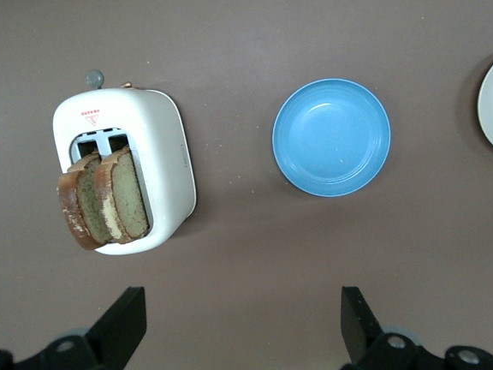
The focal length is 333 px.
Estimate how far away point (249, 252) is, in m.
0.618
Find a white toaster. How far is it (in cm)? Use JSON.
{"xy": [163, 164], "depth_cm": 44.7}
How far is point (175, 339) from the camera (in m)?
0.652
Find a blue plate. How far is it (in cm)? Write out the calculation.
Position in the image: (331, 137)
Endpoints: (272, 138), (390, 138)
Size in pixels = 390 - 272 = 118 px
Physical size: about 20.0 cm
Distance from the camera = focal length * physical size / size in pixels = 333 * 20.0 / 118 = 56.4 cm
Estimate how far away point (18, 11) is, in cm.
55.0
